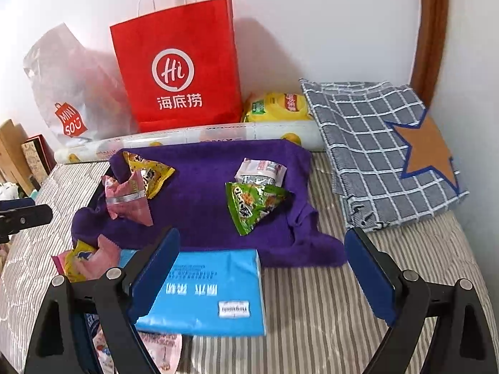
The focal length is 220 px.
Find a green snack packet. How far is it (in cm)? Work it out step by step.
Location: (250, 203)
Opposite edges: (254, 226), (257, 184)
Size in the image = √((257 - 254)² + (226 - 184)²) = 42 px
Real size ≈ 5.4 cm
Distance = focal length × real size / size in the image = 220 × 5.4 / 42 = 28.3 cm
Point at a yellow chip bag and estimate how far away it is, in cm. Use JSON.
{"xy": [155, 174], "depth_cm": 33.4}
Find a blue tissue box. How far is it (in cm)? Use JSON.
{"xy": [211, 292], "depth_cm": 17.0}
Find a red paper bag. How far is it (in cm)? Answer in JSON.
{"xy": [177, 55], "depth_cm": 32.8}
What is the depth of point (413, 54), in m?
0.424
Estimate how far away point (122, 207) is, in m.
0.265
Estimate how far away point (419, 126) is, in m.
0.353
